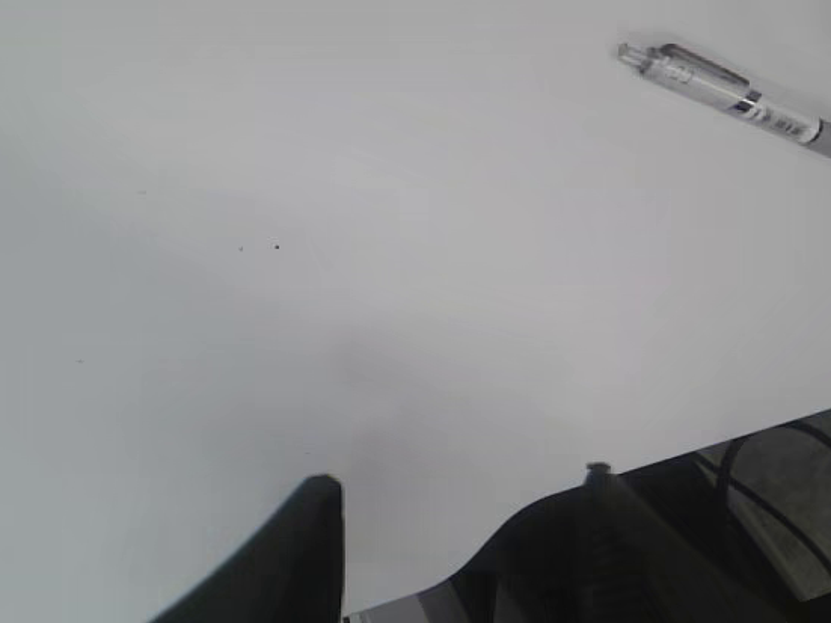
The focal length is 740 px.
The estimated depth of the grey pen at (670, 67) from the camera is 29.5cm.
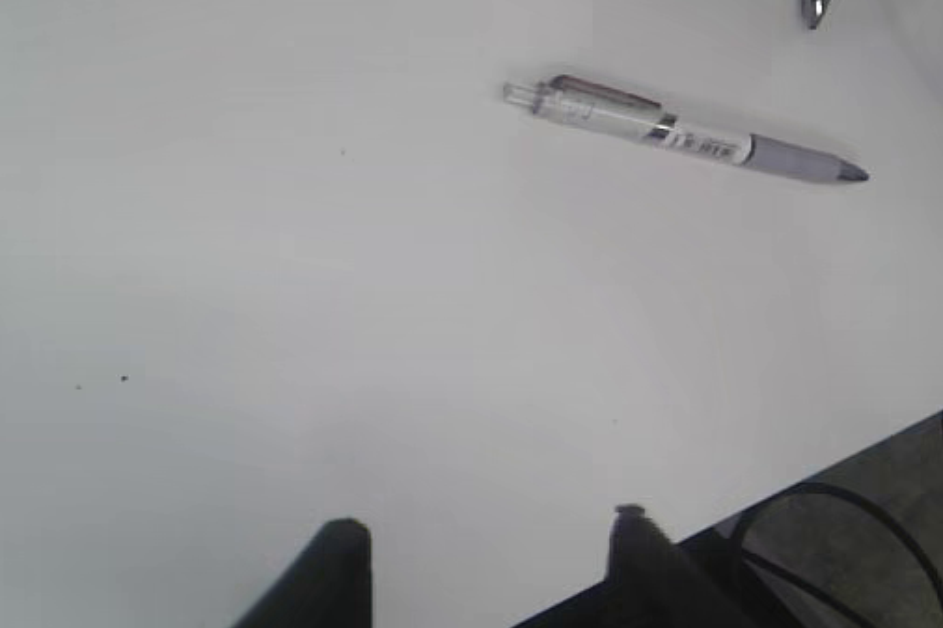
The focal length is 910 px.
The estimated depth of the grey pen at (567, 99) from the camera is 31.2cm.
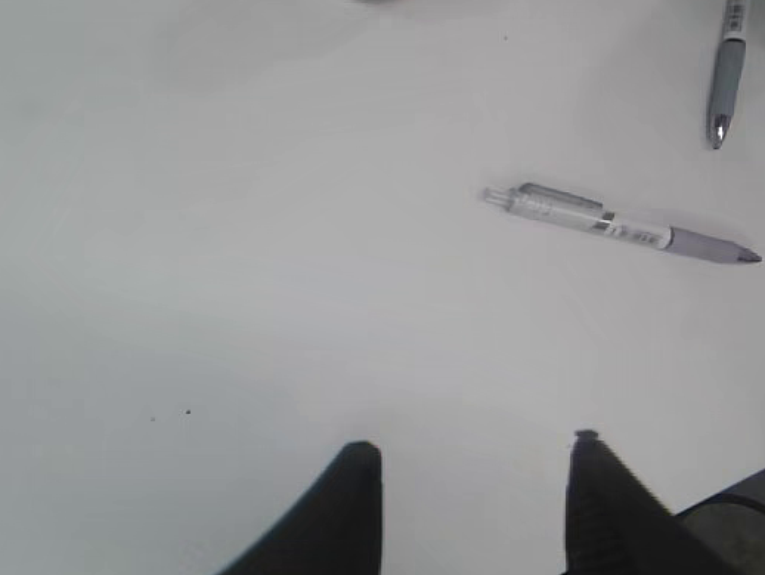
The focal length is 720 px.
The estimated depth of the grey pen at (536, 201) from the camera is 32.8cm.
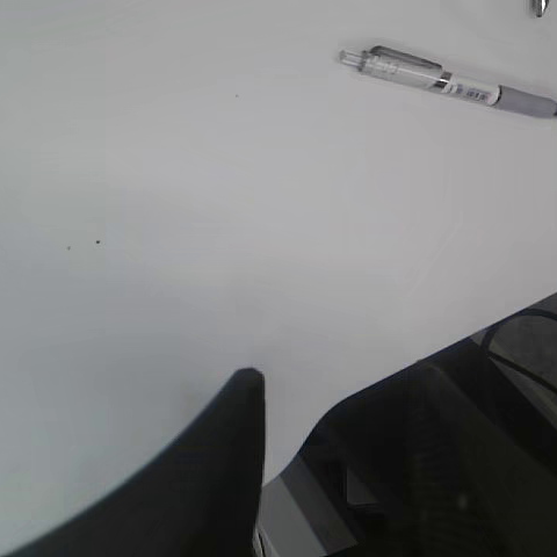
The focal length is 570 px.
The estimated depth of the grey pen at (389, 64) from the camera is 30.2cm.
